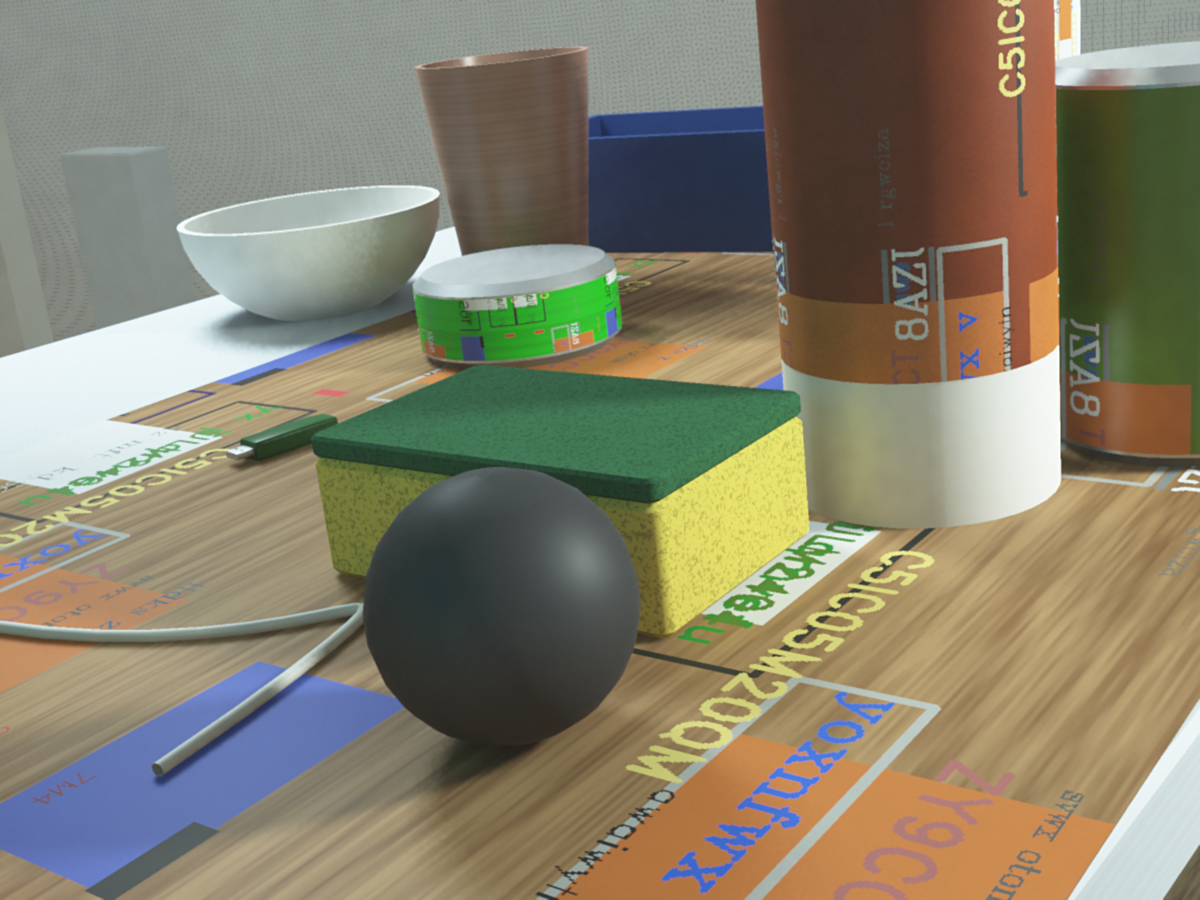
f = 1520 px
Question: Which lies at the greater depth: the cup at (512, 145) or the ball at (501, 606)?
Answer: the cup

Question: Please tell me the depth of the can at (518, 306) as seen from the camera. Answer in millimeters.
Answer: 595 millimetres

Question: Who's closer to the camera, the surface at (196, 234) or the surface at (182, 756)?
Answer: the surface at (182, 756)

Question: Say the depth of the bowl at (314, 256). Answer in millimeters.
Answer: 696 millimetres

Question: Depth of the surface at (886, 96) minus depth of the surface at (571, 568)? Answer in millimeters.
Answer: 79 millimetres

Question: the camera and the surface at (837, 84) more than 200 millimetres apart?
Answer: yes

